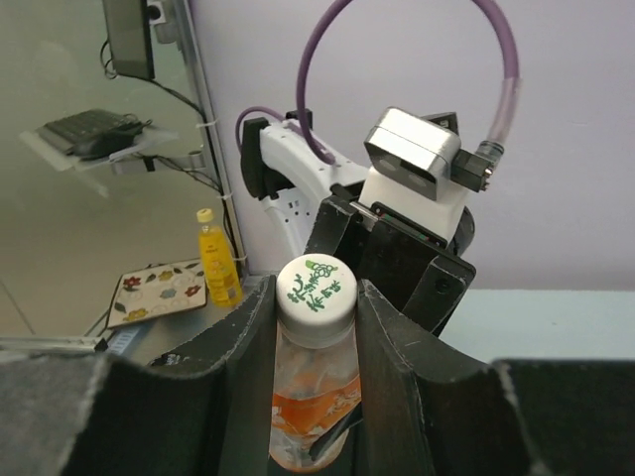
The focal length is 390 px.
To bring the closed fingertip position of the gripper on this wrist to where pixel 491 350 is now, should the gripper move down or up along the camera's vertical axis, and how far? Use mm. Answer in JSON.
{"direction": "down", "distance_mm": 178}

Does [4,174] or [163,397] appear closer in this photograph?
[163,397]

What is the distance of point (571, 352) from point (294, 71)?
2.303 feet

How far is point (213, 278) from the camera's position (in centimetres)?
82.2

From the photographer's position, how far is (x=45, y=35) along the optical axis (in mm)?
797

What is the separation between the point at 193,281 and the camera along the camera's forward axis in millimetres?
931

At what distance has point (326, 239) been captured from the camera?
22.3cm

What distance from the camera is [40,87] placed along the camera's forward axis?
0.857m

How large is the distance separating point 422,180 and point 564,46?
25.19 inches

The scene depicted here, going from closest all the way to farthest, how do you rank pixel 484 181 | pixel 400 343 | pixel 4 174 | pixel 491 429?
pixel 491 429 < pixel 400 343 < pixel 484 181 < pixel 4 174

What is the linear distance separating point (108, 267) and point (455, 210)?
1081 millimetres

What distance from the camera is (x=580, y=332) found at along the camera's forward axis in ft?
2.292

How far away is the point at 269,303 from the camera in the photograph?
121 mm

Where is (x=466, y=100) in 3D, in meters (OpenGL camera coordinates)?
(0.263, 0.254, -0.700)

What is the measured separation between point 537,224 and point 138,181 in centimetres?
89.3

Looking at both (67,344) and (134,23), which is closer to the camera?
(134,23)

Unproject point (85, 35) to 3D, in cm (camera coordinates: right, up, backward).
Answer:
(-48.3, 42.0, -78.4)

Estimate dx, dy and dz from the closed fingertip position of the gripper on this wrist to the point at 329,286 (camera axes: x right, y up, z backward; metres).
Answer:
(0.004, 0.001, 0.016)

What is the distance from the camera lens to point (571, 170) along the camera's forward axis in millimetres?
737

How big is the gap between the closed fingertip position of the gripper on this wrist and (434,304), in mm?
78

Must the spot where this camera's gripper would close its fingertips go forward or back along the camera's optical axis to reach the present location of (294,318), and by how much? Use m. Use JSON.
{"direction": "back", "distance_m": 0.051}

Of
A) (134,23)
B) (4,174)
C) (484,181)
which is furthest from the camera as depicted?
(4,174)

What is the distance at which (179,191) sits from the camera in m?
0.896

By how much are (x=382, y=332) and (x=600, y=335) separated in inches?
31.05

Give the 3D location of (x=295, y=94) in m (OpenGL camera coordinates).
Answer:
(-0.051, 0.278, -0.738)

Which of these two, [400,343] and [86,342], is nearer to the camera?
[400,343]

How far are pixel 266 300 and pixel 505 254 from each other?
841mm
